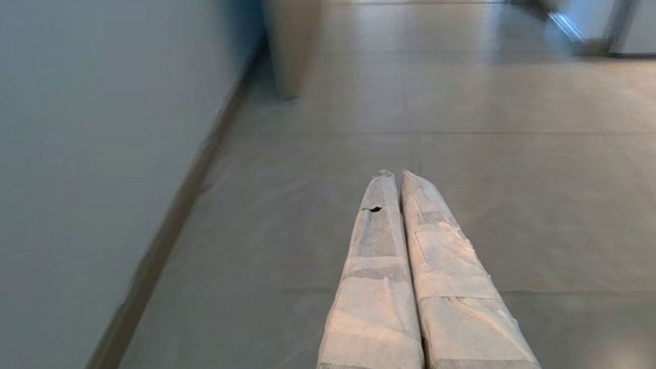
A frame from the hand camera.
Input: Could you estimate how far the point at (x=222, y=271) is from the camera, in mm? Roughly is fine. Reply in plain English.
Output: The camera is separated from the point at (x=222, y=271) by 992mm.
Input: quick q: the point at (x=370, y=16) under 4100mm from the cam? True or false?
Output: true
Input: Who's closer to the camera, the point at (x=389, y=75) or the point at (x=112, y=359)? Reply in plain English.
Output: Depth-wise, of the point at (x=389, y=75) and the point at (x=112, y=359), the nearer is the point at (x=112, y=359).
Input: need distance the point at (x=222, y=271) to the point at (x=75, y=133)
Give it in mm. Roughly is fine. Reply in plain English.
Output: The point at (x=222, y=271) and the point at (x=75, y=133) sit about 415mm from each other.
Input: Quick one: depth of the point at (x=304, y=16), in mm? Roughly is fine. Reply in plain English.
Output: The z-distance from the camera to the point at (x=304, y=16) is 1691mm.
